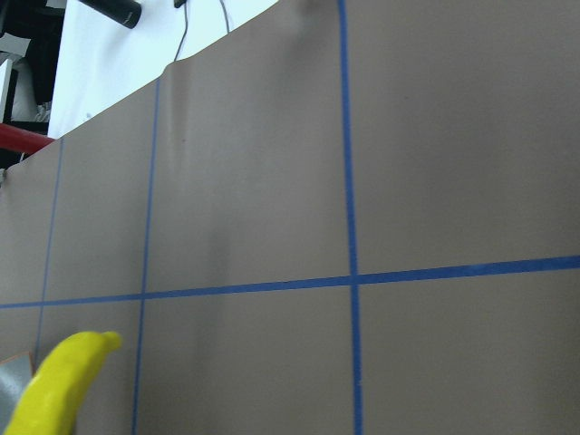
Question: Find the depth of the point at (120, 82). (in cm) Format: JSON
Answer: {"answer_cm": 111.6}

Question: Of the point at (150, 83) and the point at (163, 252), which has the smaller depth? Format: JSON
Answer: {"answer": "point at (163, 252)"}

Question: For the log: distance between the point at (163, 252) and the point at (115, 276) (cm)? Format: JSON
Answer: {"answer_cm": 14.8}

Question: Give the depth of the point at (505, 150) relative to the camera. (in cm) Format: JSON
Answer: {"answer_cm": 37.2}

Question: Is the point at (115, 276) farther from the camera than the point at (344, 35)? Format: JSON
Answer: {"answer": true}

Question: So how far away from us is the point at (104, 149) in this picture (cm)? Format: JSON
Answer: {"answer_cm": 86.3}

